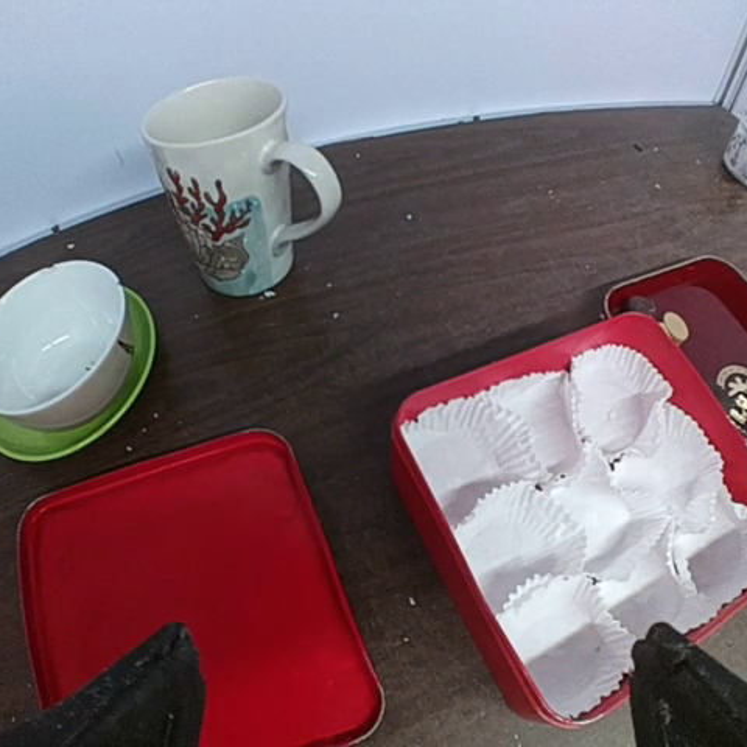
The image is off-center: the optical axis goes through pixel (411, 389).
(1) Give the red lid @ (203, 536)'s location relative to the fingertip point as (x, y, z) in inches; axes follow the camera with x right, y down, z forward.
Solution: -4.7, 1.2, 7.2
(2) I need the 3D location of the reindeer mug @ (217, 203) in the camera's coordinate frame (x right, y down, z forward). What is it in inches?
Solution: -4.6, -4.4, 11.4
